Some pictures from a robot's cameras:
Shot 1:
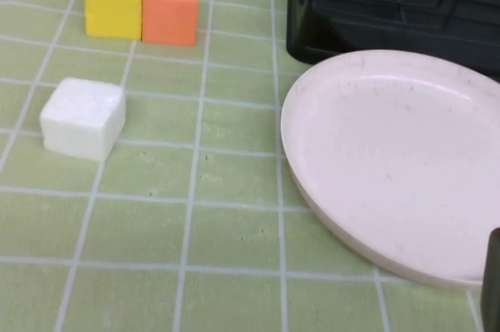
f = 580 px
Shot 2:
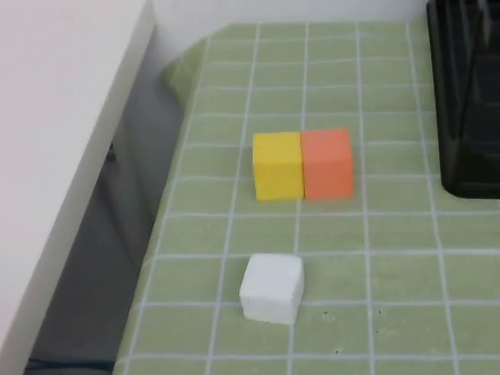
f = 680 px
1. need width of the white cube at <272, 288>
4.0 cm wide.
